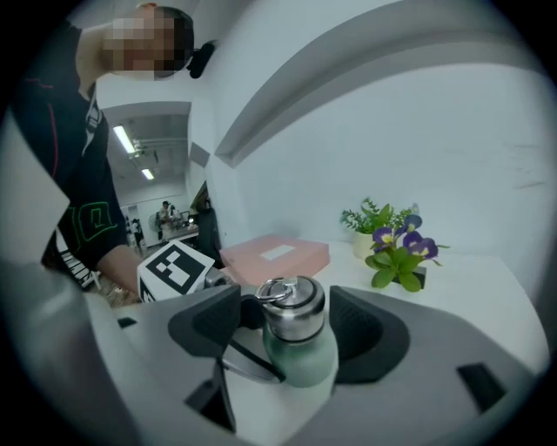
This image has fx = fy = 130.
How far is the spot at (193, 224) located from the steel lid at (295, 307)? Around 273.7 centimeters
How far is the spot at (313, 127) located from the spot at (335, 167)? Around 20.2 centimeters
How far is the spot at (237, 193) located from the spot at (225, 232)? Around 36.8 centimeters
